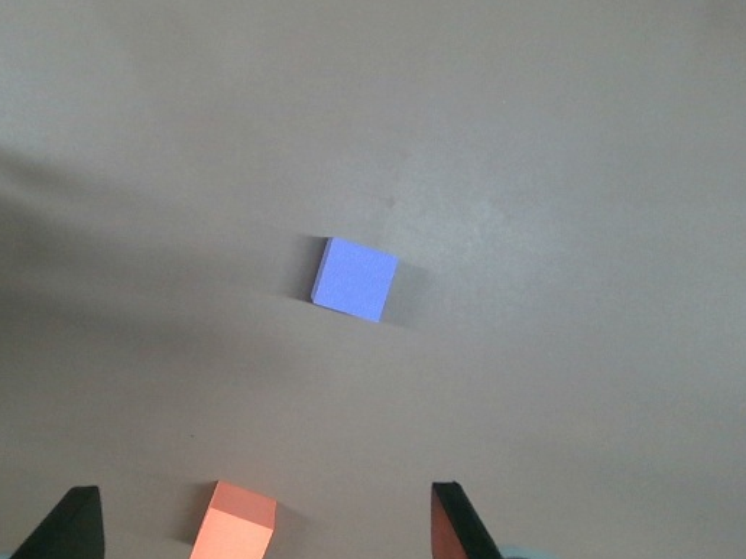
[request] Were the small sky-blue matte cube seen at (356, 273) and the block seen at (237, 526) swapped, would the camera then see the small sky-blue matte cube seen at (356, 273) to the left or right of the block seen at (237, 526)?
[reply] left
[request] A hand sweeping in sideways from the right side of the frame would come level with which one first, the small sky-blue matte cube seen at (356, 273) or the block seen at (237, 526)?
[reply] the small sky-blue matte cube
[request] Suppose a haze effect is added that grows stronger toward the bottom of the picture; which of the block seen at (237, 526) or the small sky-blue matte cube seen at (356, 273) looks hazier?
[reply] the block
